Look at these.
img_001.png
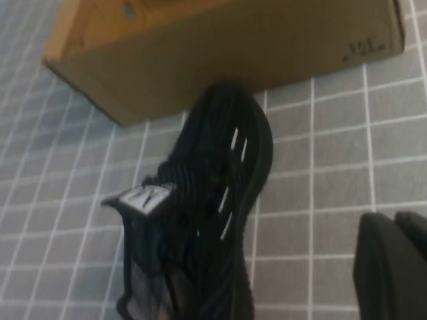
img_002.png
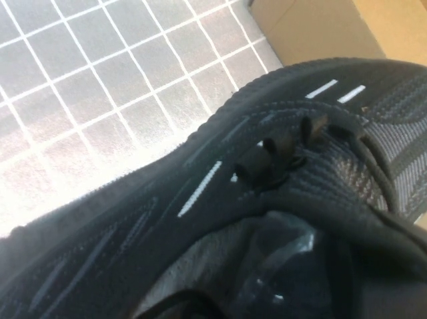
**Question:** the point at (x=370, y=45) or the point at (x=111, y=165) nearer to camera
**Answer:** The point at (x=370, y=45).

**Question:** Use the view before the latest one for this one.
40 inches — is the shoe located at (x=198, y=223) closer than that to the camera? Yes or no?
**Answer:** Yes.

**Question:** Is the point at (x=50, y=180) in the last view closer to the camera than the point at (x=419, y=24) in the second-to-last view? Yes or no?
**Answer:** Yes.

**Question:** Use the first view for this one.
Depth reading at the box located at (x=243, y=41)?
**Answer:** 15.9 inches.

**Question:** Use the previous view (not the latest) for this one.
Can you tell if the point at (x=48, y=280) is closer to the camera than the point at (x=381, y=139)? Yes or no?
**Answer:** No.

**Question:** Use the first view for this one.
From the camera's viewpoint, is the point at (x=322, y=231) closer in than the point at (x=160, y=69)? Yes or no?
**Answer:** Yes.

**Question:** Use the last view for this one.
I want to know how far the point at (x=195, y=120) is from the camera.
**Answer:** 15.4 inches.

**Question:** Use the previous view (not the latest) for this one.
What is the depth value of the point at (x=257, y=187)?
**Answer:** 15.9 inches.

